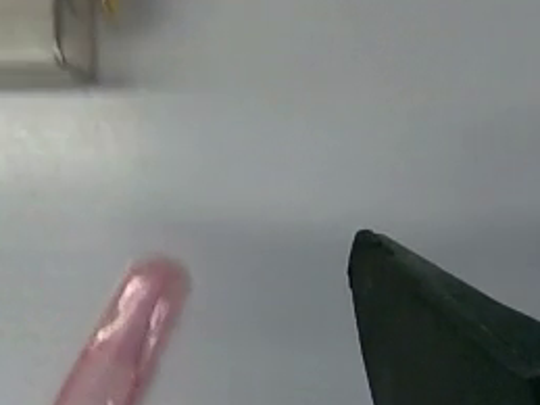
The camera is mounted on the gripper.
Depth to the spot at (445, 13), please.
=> 29.2 cm.
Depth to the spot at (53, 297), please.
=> 29.4 cm.
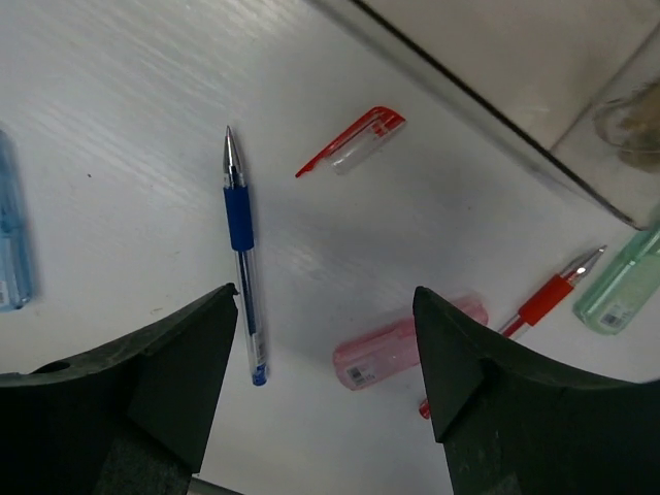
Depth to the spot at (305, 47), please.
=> 15.6 cm.
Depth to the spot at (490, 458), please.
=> 7.4 cm.
